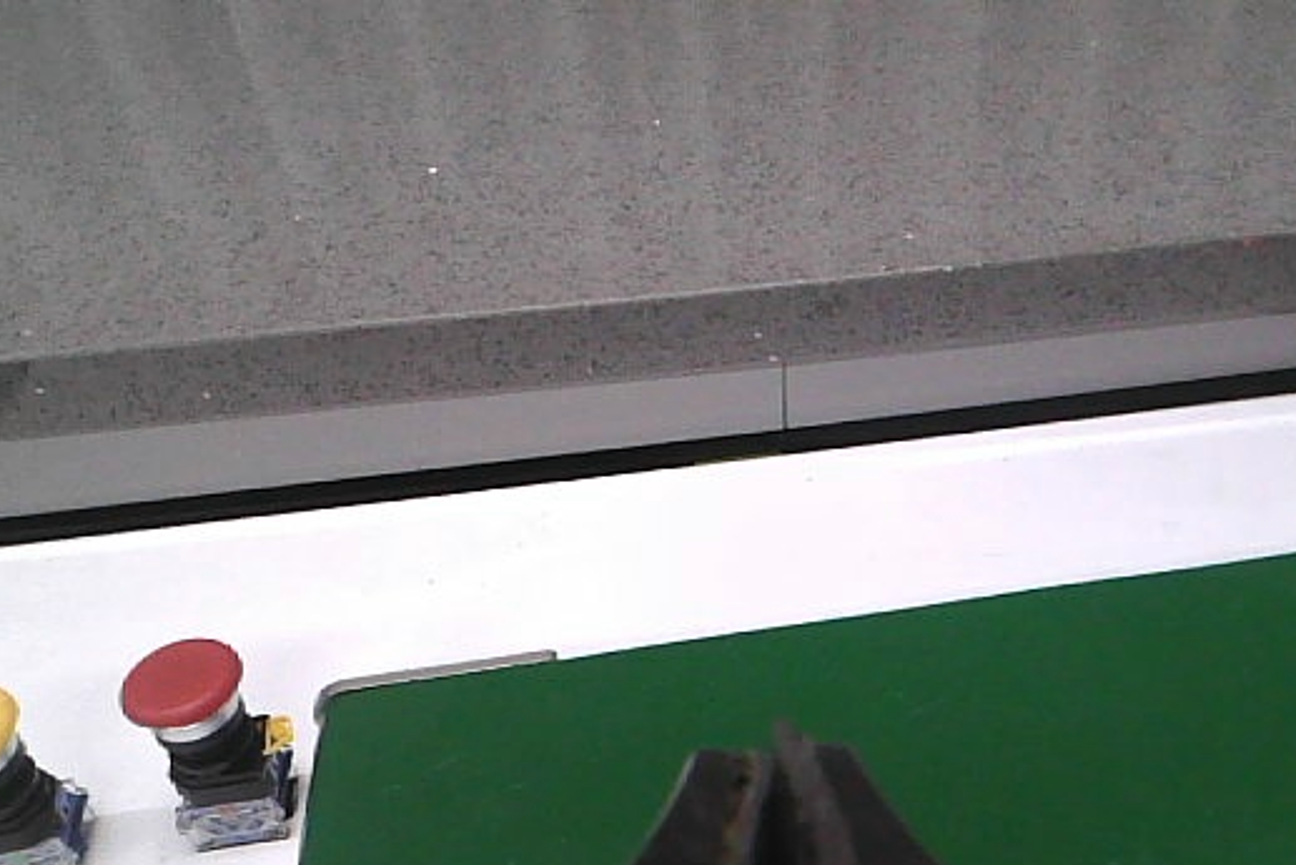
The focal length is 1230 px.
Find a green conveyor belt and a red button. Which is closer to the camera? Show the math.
Green conveyor belt: at (1289, 763), depth: about 36.9 cm
Red button: at (186, 678), depth: about 40.9 cm
Compare the depths: 36.9 < 40.9
Closer to the camera: green conveyor belt
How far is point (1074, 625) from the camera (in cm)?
41.6
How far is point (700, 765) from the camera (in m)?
0.115
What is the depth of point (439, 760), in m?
0.386
